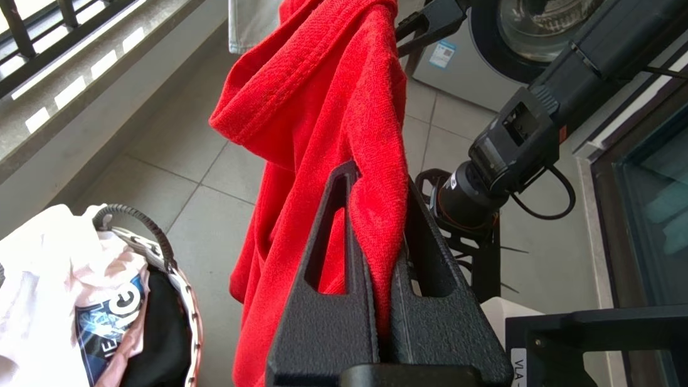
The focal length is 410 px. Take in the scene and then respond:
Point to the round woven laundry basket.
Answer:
(180,286)

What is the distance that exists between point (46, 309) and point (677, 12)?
3.059 ft

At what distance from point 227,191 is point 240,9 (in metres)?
0.668

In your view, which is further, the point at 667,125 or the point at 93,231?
the point at 667,125

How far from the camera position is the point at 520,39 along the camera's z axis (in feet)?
3.683

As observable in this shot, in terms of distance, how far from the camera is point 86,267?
0.693 meters

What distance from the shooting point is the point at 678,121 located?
1062mm

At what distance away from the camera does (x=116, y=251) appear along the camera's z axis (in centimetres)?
72.5

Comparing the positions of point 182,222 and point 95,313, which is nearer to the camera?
point 95,313

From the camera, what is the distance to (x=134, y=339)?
0.658 meters

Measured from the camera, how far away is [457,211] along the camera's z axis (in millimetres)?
609

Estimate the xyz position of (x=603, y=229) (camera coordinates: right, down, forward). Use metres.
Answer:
(0.703, 0.099, 1.136)

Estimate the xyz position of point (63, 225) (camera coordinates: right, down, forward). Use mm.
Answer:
(-508, 58, 722)

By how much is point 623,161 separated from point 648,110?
14.9 centimetres

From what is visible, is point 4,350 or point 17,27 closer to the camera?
point 4,350

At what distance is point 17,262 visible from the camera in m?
0.664

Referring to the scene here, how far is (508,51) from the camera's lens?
109.0cm

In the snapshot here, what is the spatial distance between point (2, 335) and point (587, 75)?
0.892 m
